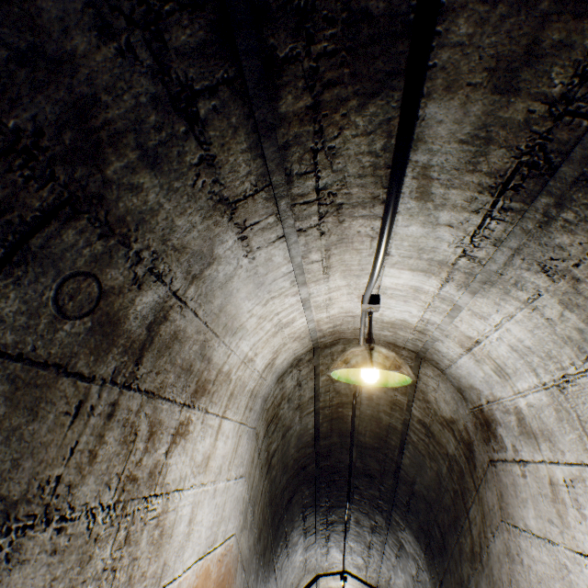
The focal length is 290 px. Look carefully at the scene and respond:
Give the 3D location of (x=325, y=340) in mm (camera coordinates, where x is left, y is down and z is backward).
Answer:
(-268, 393, -2490)

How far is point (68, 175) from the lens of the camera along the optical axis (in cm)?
60

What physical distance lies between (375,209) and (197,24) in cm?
82

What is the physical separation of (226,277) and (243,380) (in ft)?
2.93

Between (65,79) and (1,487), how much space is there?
0.81m

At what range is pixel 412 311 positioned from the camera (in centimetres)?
190

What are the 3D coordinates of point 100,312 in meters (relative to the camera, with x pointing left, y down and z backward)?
(0.51, 0.05, -0.77)

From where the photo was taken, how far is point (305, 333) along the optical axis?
85.8 inches

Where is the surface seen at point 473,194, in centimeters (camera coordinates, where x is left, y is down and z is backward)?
(-63, -35, -103)

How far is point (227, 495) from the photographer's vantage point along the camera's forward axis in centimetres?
184

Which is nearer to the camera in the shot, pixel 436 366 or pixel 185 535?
pixel 185 535

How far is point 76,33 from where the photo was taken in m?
0.50

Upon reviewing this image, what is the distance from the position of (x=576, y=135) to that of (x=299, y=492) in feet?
12.4

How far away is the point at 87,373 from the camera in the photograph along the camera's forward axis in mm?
773

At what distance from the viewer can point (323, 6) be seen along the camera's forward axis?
646 millimetres

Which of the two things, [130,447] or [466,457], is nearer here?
[130,447]

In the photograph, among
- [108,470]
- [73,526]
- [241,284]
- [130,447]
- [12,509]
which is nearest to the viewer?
[12,509]

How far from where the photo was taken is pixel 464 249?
4.13 ft

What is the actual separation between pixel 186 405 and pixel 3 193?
100 centimetres

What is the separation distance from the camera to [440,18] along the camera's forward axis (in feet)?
2.20

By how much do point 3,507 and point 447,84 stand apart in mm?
1431

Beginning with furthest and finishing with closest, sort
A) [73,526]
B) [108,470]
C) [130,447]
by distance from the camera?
[130,447], [108,470], [73,526]
